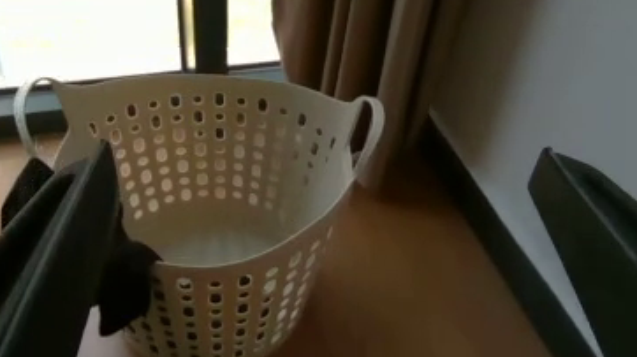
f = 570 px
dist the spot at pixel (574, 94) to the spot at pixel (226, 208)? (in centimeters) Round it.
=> 57 cm
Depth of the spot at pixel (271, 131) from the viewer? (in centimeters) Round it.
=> 92 cm
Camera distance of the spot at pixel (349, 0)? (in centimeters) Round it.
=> 97 cm
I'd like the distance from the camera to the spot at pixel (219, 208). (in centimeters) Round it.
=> 99 cm
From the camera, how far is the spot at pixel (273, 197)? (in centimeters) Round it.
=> 97 cm
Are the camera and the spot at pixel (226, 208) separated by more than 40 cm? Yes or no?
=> yes
